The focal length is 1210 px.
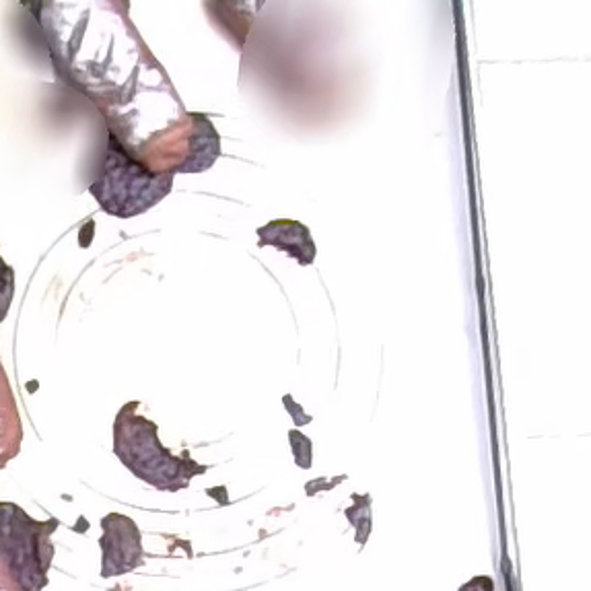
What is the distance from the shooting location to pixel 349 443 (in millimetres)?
734

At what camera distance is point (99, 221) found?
2.436 ft

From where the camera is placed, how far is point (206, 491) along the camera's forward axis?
0.719m

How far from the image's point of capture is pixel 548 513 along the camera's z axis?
1538 mm

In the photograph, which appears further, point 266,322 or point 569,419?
point 569,419

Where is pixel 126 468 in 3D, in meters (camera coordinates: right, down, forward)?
(-0.102, 0.104, 0.716)

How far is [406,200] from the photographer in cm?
76.6

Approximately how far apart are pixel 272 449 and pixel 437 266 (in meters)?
0.154

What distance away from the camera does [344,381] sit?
740 mm

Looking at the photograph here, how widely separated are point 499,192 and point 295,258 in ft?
2.971

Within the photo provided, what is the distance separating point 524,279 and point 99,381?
955 mm

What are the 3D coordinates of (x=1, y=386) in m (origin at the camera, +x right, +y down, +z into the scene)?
(-0.174, 0.053, 0.705)

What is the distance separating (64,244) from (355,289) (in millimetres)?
180

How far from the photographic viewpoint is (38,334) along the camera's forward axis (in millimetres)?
726

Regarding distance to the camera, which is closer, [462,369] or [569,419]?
[462,369]

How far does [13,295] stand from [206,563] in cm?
20.0

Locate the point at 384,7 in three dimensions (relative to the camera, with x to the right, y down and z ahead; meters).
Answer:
(0.055, -0.180, 0.783)

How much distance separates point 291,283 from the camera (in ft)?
2.451

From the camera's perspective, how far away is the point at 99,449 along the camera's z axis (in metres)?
0.716

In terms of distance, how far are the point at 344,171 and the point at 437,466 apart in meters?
0.193

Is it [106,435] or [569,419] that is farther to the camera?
[569,419]
